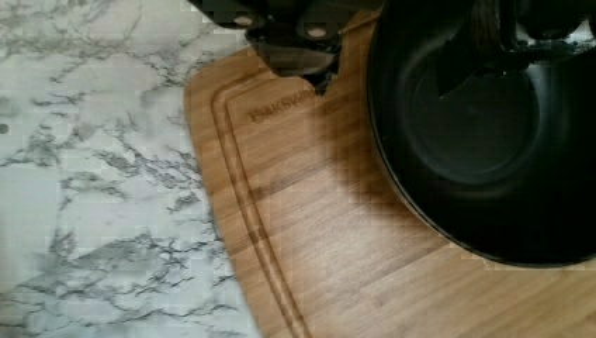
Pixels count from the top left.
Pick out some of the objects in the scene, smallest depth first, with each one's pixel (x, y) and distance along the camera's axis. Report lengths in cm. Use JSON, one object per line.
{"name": "wooden cutting board", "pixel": [318, 241], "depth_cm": 25.5}
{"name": "black frying pan", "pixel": [502, 166], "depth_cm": 27.0}

